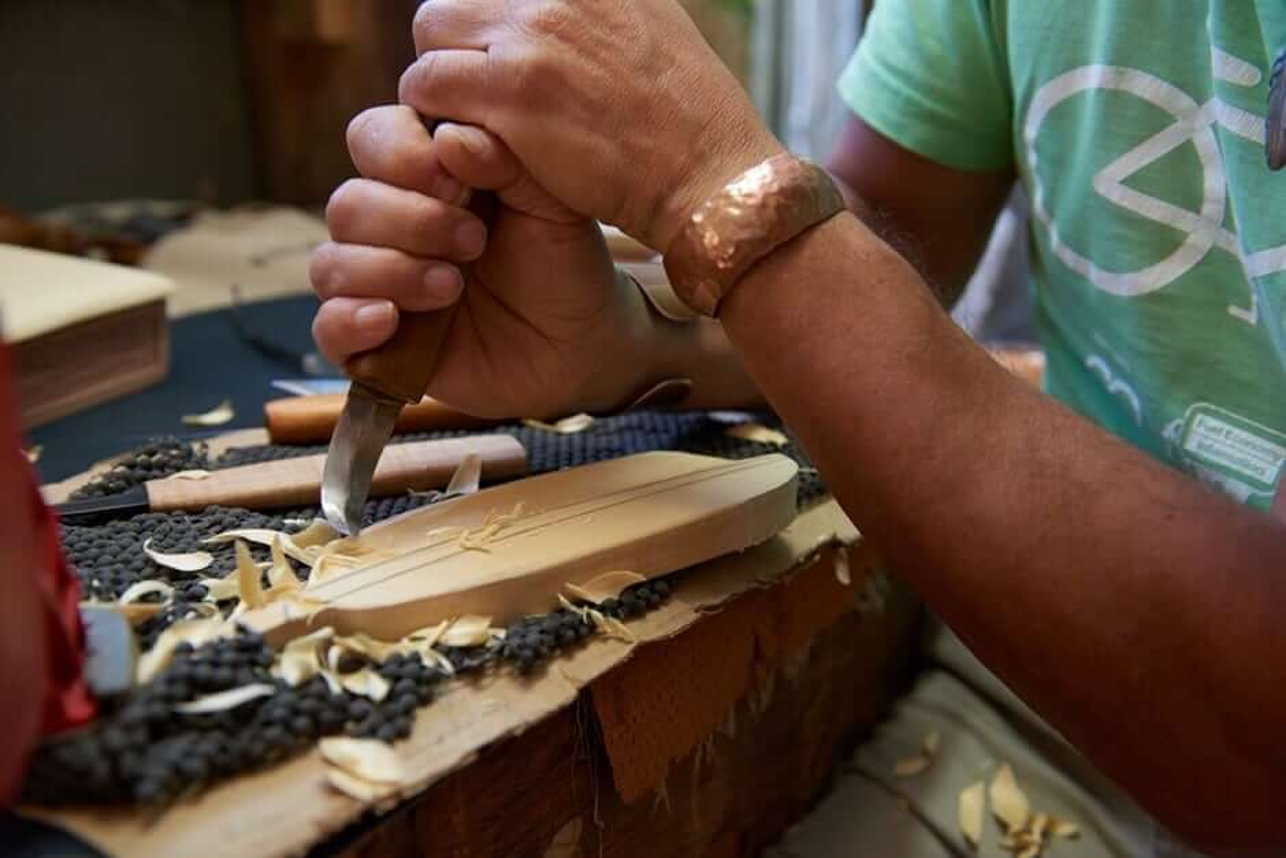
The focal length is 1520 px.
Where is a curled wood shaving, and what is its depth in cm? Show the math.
Position in the image: (226, 699)
Edge pixels: (174, 710), (275, 687)
Apparent size = √((275 - 174)² + (710 - 687)²) = 104 px
True size ≈ 3.4 cm
Depth = focal length · true size / apparent size = 1520 · 3.4 / 104 = 49.7 cm
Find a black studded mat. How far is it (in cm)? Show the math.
Position in the image: (309, 708)
Edge pixels: (36, 757), (796, 445)
Apparent size = √((796 - 36)² + (757 - 445)²) = 822 px
True size ≈ 27.5 cm
Depth = focal length · true size / apparent size = 1520 · 27.5 / 822 = 50.9 cm
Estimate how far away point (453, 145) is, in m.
0.584
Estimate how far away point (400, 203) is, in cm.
59.4
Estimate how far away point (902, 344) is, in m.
0.553
